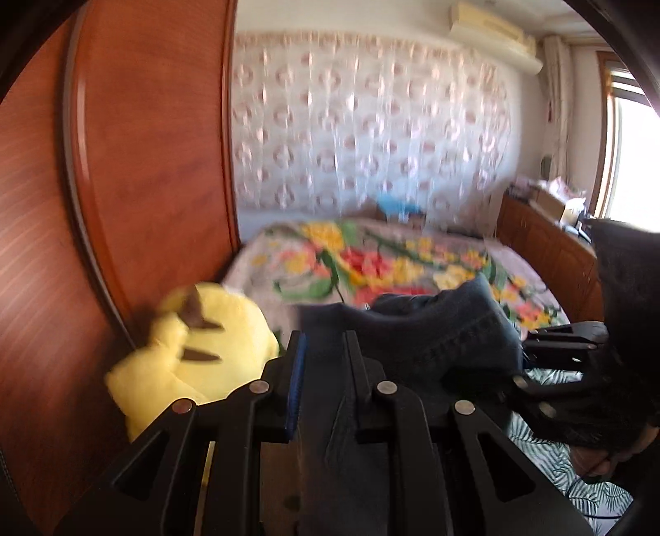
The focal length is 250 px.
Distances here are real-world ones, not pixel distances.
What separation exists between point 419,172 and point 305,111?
0.94m

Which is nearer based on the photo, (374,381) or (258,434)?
(258,434)

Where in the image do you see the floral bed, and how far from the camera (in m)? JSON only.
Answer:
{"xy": [371, 264], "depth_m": 1.019}

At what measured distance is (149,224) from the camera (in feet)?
1.54

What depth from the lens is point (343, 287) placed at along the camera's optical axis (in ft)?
2.73

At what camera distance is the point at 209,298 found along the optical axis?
0.41 metres

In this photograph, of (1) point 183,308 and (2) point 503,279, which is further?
(2) point 503,279

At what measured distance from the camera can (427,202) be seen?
178.3 cm

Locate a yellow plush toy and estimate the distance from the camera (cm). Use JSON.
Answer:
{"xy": [194, 354], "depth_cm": 34.9}

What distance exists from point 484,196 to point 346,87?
1.35 meters

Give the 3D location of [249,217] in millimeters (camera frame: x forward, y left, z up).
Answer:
(1911, 577, 465)

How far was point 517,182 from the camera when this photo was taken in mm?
1551

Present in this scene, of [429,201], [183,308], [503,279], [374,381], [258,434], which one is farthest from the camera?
[429,201]

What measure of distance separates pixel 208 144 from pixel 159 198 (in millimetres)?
311

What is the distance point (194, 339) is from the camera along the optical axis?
0.36m

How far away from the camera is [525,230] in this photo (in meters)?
1.47

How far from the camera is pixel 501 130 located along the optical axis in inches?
54.84

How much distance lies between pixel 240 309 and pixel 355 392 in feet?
1.27

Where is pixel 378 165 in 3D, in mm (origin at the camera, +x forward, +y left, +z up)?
(1684, -401, 800)
